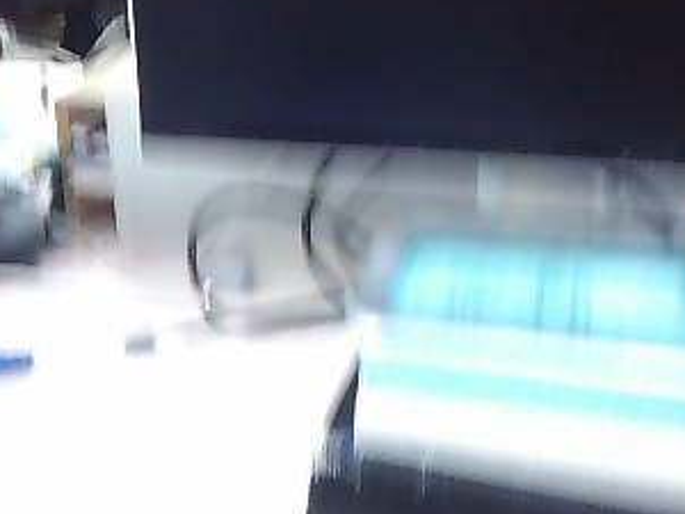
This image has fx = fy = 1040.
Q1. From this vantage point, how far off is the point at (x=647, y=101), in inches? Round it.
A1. Roughly 20 in from the viewpoint.

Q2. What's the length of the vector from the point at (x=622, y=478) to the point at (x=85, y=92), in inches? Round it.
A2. 21 in

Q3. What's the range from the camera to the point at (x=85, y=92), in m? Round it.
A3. Maybe 0.84 m.

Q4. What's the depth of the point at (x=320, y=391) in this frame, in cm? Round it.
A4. I'd say 66 cm.

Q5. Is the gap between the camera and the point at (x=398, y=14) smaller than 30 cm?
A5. no

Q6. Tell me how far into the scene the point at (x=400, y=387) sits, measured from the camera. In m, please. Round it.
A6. It's 0.53 m away.

